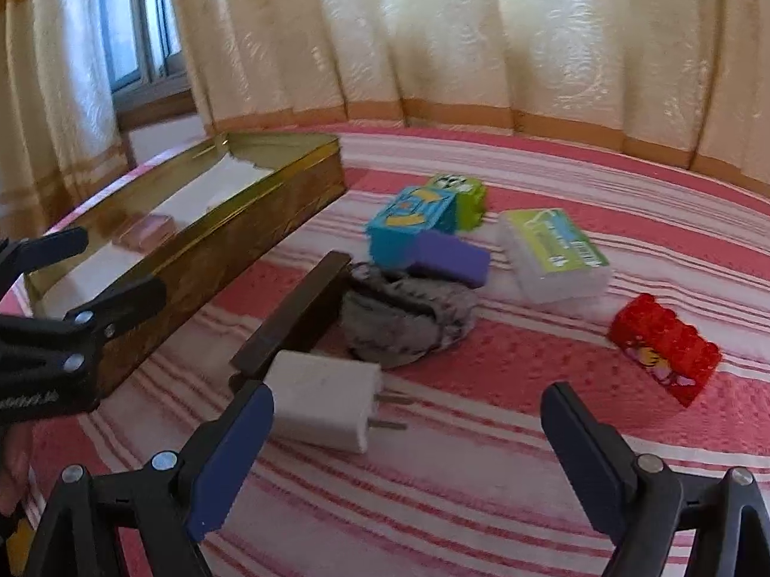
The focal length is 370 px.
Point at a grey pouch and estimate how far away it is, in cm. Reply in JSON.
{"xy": [396, 318], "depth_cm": 16.1}
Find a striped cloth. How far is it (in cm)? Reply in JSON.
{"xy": [456, 536], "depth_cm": 11.2}
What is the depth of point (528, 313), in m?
0.201
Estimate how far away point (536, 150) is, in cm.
40.8
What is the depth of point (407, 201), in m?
0.247
